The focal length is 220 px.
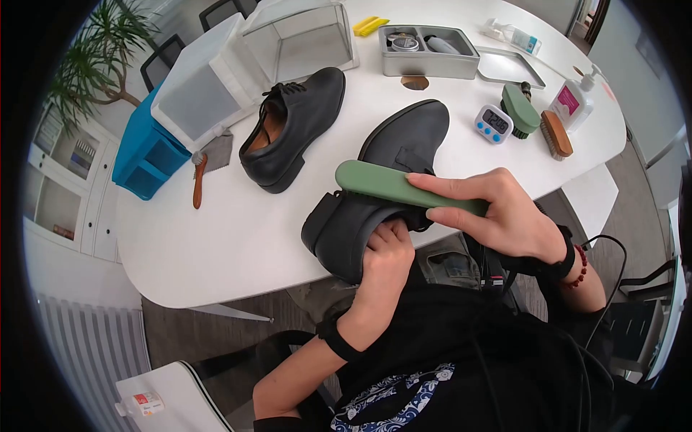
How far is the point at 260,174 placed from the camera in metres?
0.315

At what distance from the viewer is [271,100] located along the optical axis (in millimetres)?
297

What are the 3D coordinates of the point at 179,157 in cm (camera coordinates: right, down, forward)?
(-46.8, -15.3, 41.6)

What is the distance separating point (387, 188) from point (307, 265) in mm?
186

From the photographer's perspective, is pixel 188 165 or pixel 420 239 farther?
pixel 188 165

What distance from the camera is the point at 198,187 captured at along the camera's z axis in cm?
40.0

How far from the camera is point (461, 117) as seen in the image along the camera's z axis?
1.187 feet

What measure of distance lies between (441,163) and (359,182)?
0.622 ft

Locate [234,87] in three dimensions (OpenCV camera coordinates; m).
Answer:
(-0.259, -0.268, 0.347)

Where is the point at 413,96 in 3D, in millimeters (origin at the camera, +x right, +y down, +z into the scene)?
(109, -242, 391)

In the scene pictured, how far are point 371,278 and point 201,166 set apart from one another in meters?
0.462

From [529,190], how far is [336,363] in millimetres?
414

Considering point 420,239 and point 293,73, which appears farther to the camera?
point 293,73

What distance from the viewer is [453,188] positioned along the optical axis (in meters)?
0.186

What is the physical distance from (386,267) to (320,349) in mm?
135

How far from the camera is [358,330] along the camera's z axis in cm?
24.0

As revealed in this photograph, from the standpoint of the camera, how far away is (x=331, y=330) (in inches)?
9.40

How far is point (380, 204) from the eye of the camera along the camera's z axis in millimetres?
245

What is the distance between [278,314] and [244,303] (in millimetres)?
204

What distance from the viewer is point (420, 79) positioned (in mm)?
410
